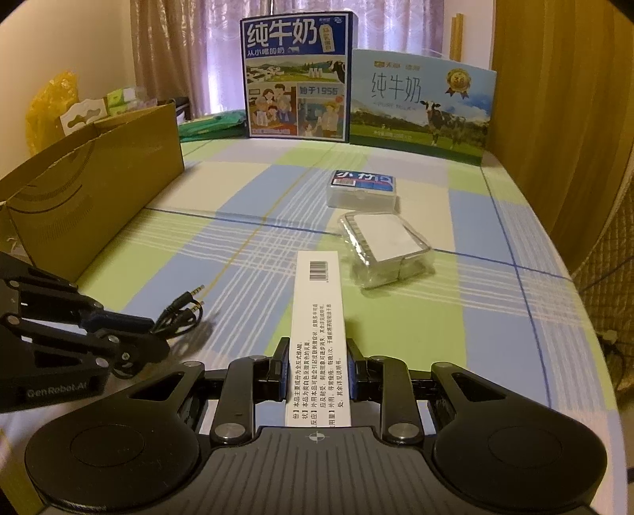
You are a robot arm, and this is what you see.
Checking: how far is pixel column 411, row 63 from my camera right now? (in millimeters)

415 millimeters.

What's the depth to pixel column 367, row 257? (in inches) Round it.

10 inches.

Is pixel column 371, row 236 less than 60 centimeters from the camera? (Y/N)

Y.

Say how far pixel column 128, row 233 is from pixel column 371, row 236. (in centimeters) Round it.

30 centimeters.

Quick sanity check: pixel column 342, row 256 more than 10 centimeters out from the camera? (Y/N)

Y.

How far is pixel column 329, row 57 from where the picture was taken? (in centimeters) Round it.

45 centimeters.

